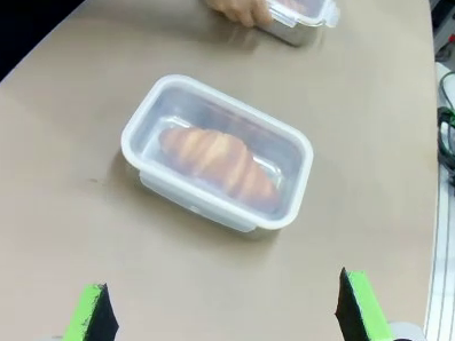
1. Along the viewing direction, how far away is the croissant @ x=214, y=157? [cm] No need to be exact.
It's 44 centimetres away.
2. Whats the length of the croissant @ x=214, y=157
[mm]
140 millimetres end to end.
